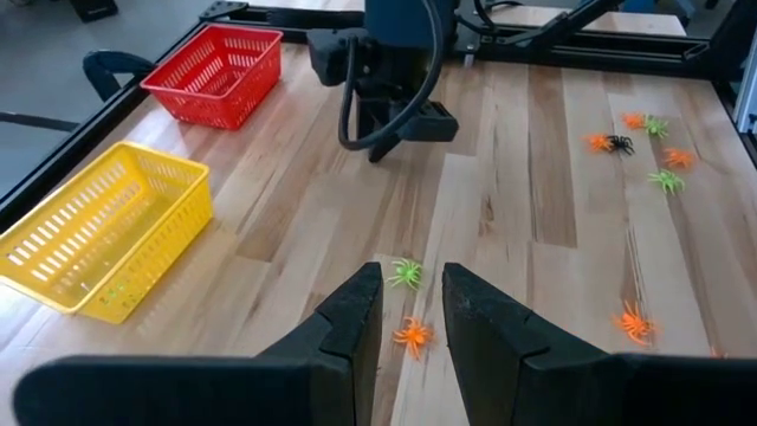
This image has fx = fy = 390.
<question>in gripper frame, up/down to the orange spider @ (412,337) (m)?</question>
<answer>0.13 down</answer>
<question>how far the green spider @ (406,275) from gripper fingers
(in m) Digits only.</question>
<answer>0.22</answer>
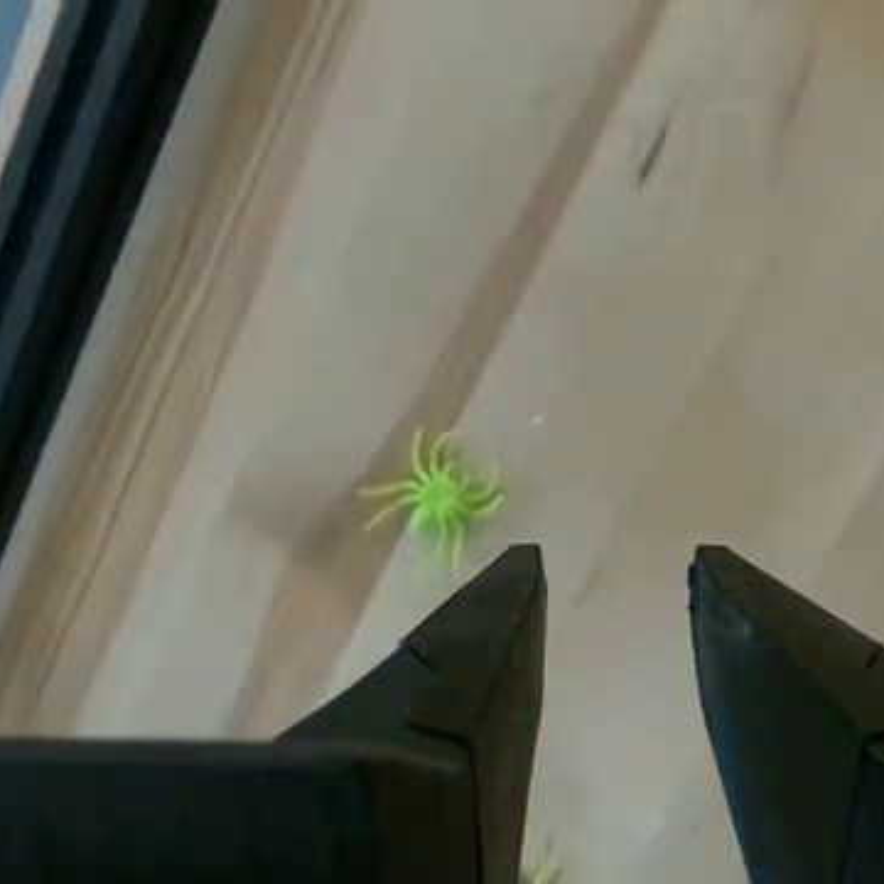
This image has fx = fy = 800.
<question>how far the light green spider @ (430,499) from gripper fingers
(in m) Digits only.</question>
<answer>0.09</answer>
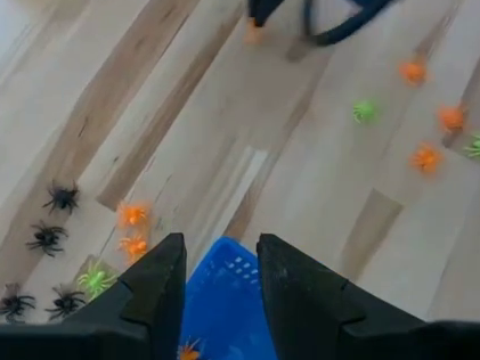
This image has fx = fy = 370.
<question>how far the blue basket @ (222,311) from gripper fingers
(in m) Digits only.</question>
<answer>0.20</answer>
